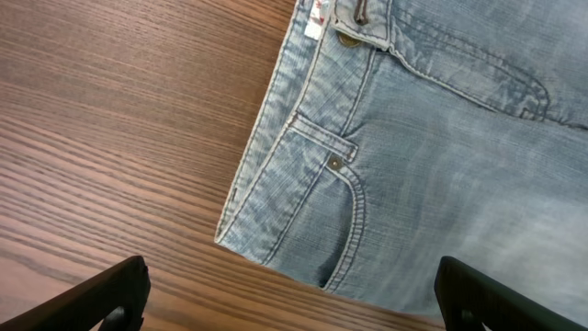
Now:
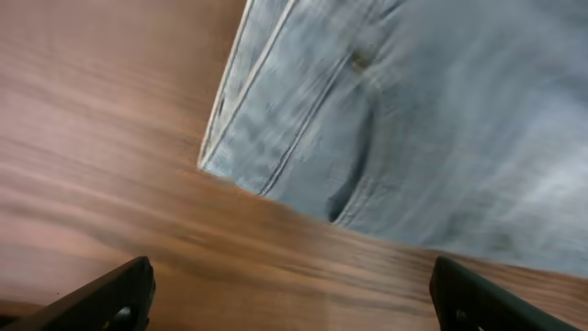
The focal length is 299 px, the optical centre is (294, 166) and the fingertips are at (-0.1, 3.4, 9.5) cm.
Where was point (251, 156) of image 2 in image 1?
[256, 233]
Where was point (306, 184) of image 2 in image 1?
[299, 255]
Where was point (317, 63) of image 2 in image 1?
[306, 165]
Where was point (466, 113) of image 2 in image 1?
[424, 196]
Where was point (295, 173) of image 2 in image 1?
[290, 246]
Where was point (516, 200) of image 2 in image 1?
[486, 268]
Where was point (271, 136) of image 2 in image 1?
[271, 218]
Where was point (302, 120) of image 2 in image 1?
[295, 206]
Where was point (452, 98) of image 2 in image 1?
[410, 186]
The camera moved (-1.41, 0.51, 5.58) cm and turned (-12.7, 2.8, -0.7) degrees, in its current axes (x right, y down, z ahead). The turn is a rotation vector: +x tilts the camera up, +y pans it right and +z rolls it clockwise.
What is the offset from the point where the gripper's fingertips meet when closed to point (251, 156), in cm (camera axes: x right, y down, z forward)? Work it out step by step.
Same point in image 1: (256, 233)
Lens distortion: small
With the camera's turn undone = (256, 233) rotated by (12.7, -2.8, 0.7) degrees = (242, 165)
Disparity in x = 242 - 251 = -9 px, too small to triangulate
Depth ~ 17.4 cm
Right of the camera = (x - centre x) * depth / focal length = (251 - 294) * 17.4 / 299 = -2.5 cm
Down from the camera = (y - centre y) * depth / focal length = (156 - 166) * 17.4 / 299 = -0.6 cm
Offset = (right, down, depth) - fingertips = (-2.5, -0.6, 17.4) - (-0.1, 3.4, 9.5) = (-2.4, -4.0, 7.9) cm
Would the fingertips close on that exact spot? no
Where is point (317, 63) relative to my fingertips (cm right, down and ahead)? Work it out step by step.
Same point in image 1: (306, 165)
Lens distortion: small
With the camera's turn undone = (306, 165) rotated by (12.7, -2.8, 0.7) degrees = (292, 98)
Disparity in y = 98 - 63 = 35 px
Pixels from centre = 98 - 166 = -68 px
Depth = (focal length * move down - pixels from centre * move ahead) / disparity = (299 * 0.51 - (-68) * 5.58) / 35 = (152.49 - (-379.44)) / 35 = 531.93 / 35 = 15.2 cm
Right of the camera = (x - centre x) * depth / focal length = (317 - 294) * 15.2 / 299 = 1.2 cm
Down from the camera = (y - centre y) * depth / focal length = (63 - 166) * 15.2 / 299 = -5.2 cm
Offset = (right, down, depth) - fingertips = (1.2, -5.2, 15.2) - (-0.1, 3.4, 9.5) = (1.3, -8.6, 5.7) cm
Would the fingertips close on that exact spot? no
